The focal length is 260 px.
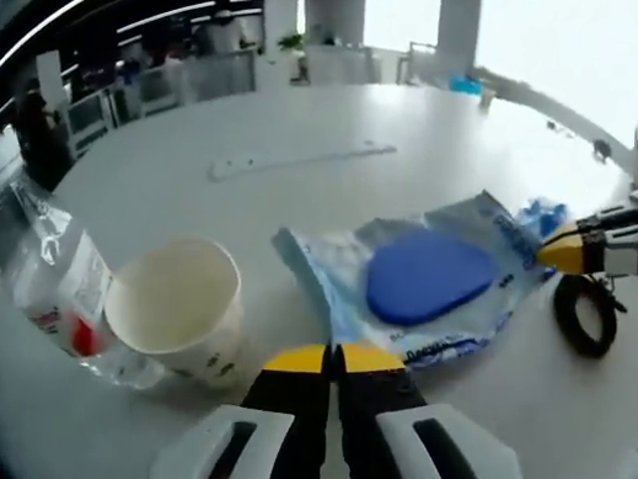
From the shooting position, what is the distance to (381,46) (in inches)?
118.31

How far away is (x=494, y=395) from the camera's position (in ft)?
0.420

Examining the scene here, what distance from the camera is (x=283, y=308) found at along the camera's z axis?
0.627 ft

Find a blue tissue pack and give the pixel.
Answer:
(540, 216)

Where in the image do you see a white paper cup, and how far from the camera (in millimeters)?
(177, 313), 137 millimeters

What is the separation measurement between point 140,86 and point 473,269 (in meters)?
2.539

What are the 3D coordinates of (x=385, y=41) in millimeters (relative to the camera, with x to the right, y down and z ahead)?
(942, -2852, 2889)

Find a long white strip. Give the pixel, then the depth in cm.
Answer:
(300,159), 37.0 cm

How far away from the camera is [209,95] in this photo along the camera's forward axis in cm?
114.6

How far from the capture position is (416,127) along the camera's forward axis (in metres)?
0.500

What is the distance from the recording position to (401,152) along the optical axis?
1.300 feet

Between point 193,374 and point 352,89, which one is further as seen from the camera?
point 352,89

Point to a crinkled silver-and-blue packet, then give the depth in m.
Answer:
(429, 282), 0.167 m

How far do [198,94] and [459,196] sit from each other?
1.364 meters

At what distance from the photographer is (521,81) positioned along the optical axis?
1.437 metres

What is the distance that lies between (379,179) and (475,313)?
221mm

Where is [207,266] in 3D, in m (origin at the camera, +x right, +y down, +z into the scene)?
(-0.059, 0.014, 0.129)

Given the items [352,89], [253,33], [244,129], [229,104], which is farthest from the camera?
[253,33]

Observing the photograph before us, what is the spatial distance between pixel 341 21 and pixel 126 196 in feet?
16.235

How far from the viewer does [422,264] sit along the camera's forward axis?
0.180 metres

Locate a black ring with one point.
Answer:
(583, 315)

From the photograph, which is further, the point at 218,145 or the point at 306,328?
the point at 218,145
